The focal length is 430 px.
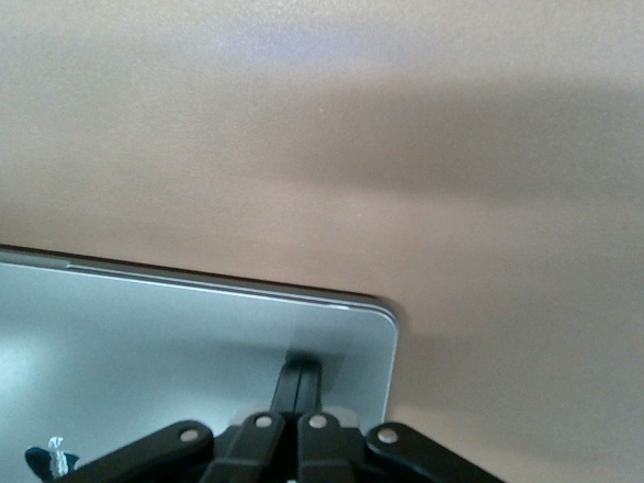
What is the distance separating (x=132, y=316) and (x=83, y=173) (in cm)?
5.6

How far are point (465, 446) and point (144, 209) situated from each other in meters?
0.161

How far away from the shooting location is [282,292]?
155mm

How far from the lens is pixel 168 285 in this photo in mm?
157

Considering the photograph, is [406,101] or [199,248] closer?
[406,101]

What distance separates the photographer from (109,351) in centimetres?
17.3

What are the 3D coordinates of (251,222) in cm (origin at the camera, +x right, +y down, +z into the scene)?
(-2.5, -0.7, 15.0)

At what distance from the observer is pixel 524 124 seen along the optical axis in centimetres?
12.5

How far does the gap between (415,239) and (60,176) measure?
0.129m

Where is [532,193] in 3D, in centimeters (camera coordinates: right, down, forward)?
(6.7, -1.5, 13.3)

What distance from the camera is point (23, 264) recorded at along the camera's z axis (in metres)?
0.163

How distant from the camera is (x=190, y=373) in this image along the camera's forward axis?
0.171 m

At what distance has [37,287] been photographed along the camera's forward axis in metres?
0.165

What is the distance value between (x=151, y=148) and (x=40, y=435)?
5.99 inches

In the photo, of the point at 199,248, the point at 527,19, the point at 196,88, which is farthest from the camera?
the point at 199,248

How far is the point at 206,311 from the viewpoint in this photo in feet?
0.519

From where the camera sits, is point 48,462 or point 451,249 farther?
point 48,462

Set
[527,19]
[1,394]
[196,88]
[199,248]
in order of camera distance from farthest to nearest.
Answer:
[1,394], [199,248], [196,88], [527,19]

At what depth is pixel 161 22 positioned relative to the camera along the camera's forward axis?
0.128 meters

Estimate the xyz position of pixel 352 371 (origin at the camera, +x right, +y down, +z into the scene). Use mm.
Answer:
(12, 49, 160)

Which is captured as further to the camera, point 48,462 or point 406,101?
point 48,462

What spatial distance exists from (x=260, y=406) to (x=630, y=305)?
140 mm

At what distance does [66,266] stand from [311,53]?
12.0cm
